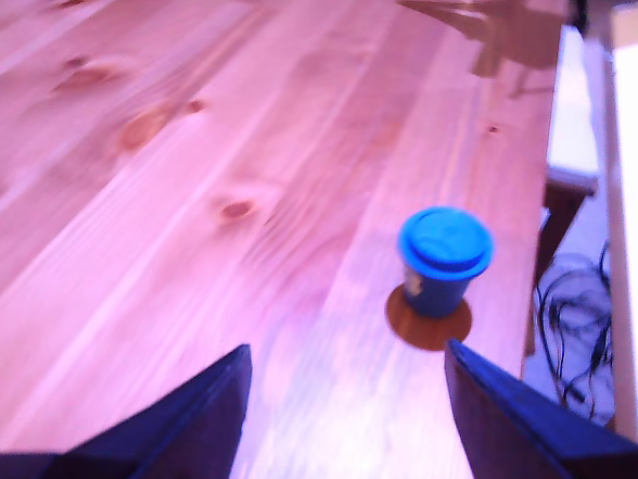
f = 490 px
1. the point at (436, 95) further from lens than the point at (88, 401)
Yep
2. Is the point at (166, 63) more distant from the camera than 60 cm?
Nope
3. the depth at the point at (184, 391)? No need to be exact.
10 cm from the camera.
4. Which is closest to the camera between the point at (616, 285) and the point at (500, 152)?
Closer: the point at (616, 285)
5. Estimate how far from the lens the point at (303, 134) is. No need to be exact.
About 30 cm from the camera.
